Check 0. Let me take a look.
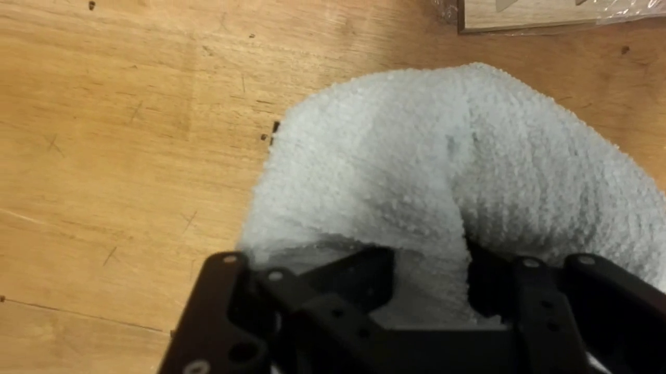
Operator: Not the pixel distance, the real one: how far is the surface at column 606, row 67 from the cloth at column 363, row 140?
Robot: 225 mm.
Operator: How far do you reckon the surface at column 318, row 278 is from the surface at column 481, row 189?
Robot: 61 mm.
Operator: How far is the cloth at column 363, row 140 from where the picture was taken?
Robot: 129 mm.
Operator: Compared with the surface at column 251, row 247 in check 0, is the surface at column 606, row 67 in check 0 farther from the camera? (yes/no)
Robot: Yes.
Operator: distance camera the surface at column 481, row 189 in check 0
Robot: 128 mm.
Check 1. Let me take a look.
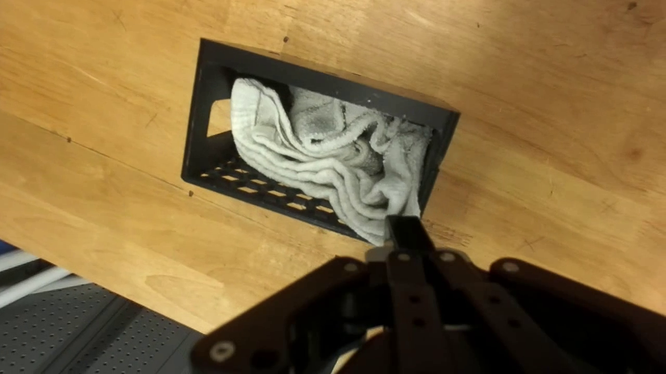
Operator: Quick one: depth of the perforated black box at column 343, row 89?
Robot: 184 mm.
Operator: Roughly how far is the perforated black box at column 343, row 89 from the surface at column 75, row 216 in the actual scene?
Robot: 358 mm.
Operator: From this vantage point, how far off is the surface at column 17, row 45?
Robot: 357 mm.
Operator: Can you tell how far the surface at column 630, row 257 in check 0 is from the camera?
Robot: 122 mm.
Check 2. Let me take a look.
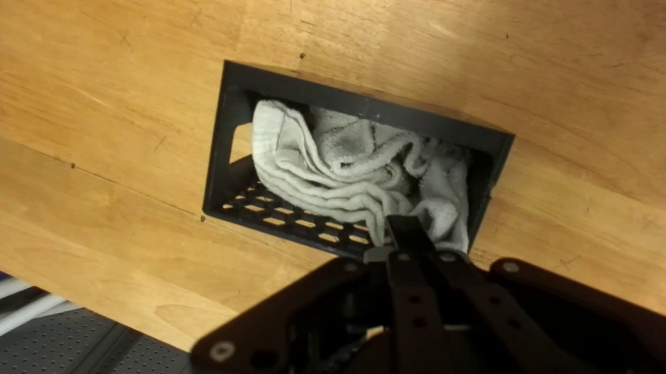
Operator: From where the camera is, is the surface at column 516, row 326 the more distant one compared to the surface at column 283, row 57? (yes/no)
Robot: No.
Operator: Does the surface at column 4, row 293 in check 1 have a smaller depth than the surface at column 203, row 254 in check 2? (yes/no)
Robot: No.
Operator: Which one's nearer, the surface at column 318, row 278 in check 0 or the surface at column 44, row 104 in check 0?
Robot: The surface at column 318, row 278 in check 0.
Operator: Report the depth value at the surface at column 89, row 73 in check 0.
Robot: 265 mm.
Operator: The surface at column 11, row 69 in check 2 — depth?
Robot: 342 mm.
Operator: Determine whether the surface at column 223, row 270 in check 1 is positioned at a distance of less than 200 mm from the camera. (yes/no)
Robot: No.
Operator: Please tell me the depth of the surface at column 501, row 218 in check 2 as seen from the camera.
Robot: 305 mm.
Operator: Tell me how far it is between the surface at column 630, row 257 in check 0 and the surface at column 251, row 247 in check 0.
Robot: 123 mm.
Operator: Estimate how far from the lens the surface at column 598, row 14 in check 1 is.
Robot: 271 mm.
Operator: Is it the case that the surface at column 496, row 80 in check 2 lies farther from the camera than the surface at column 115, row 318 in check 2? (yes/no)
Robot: No.
